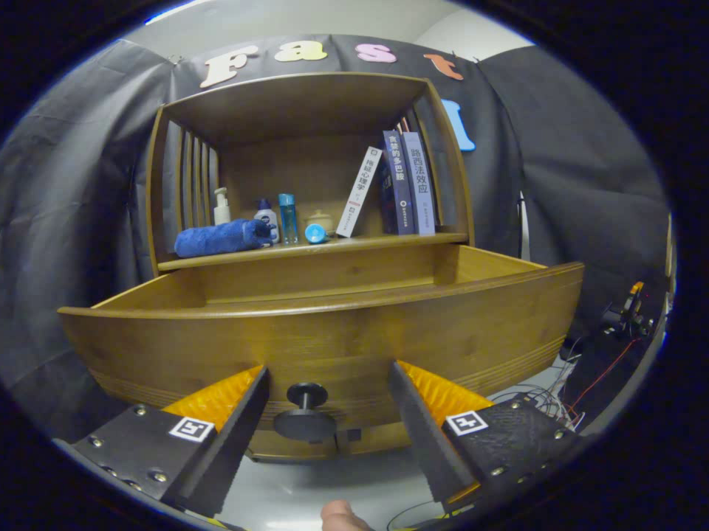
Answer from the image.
Euclidean distance point (184, 324) to the drawer at (323, 324):
9 cm
Euclidean distance point (282, 422) to point (219, 407):
4 cm
Euclidean distance point (275, 162) to point (289, 98):
26 cm
Euclidean distance point (287, 135) to point (199, 428):
75 cm
d_depth(the drawer at (323, 324), point (219, 407)):
5 cm
measured depth of point (282, 422):
10 cm
